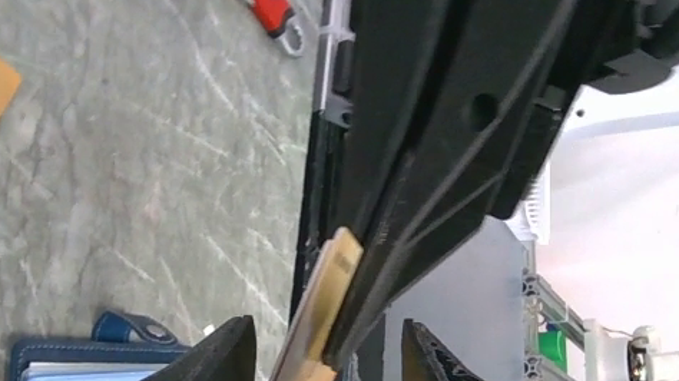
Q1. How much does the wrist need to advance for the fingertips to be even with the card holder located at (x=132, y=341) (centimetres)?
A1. around 8.6 centimetres

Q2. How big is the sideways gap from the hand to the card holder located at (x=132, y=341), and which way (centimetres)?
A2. left by 10.8 centimetres

